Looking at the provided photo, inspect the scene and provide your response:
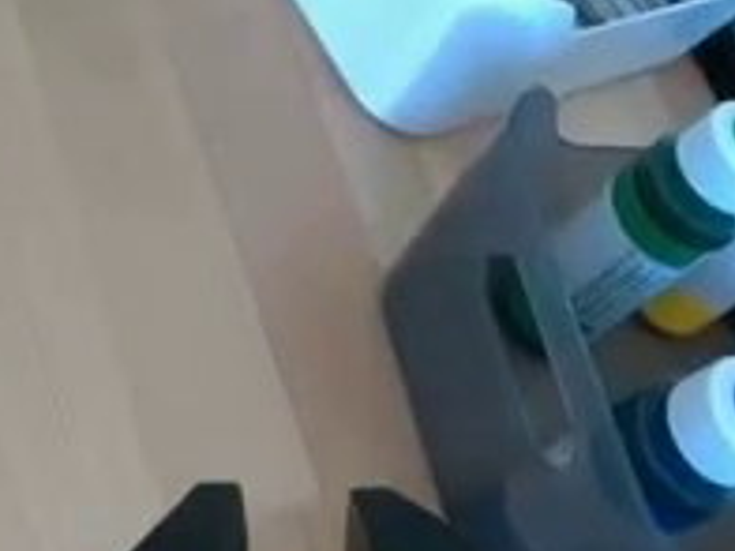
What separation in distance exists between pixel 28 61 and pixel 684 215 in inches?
7.57

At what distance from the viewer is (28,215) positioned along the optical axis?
13.17 inches

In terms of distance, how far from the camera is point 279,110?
0.401m

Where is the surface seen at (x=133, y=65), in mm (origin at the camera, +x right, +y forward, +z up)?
(-74, 379, 66)

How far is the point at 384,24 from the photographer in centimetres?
39.0

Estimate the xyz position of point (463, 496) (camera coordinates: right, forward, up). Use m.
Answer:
(0.026, 0.350, -0.063)

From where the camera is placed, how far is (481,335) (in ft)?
1.127

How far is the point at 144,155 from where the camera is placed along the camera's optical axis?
36.4cm

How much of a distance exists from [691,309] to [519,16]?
0.117 meters

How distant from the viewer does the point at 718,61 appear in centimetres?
52.2

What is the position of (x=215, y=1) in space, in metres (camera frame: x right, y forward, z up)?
(-0.052, 0.409, 0.091)

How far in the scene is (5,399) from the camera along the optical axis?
12.02 inches

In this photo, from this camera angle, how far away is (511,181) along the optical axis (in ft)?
1.087

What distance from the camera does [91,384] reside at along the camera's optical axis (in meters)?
0.320

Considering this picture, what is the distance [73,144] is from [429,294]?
113 mm

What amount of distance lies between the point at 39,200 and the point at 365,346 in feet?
0.350
